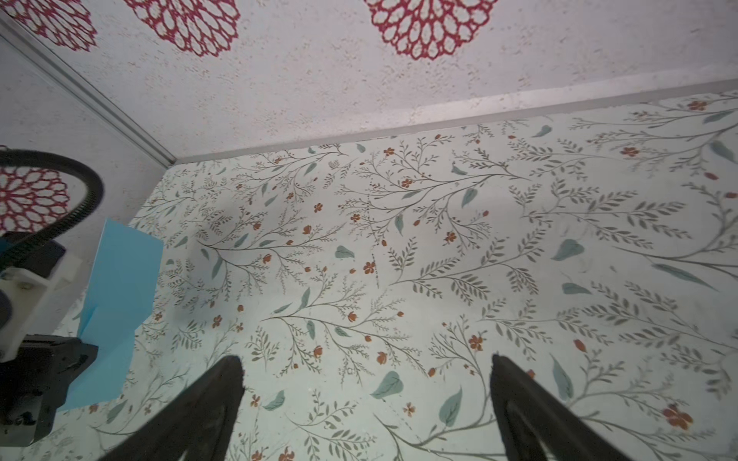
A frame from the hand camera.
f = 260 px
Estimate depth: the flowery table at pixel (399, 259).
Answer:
325 millimeters.
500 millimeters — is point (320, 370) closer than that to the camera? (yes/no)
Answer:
Yes.
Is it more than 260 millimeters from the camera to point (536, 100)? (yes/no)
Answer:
Yes.
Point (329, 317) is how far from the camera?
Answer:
317 millimeters.
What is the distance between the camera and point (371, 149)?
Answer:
445 millimeters.
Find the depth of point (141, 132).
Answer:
652 millimeters.
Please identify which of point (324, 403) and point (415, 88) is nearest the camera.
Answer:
Point (324, 403).
